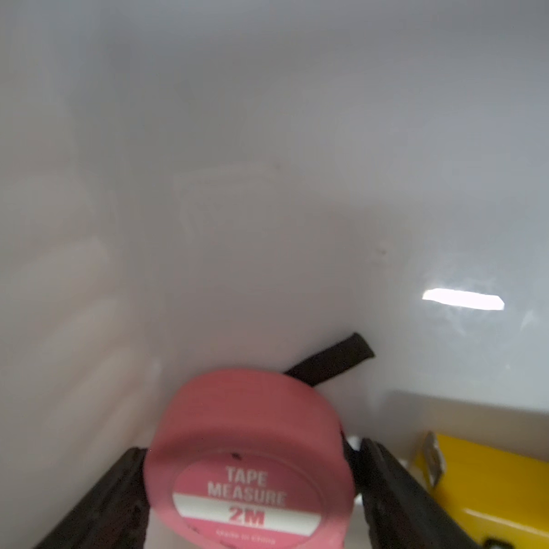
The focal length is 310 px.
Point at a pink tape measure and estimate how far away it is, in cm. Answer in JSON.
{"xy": [248, 475], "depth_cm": 7.5}
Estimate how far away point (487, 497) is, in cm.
7.1
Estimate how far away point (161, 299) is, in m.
0.084
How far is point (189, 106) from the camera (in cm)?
6.3
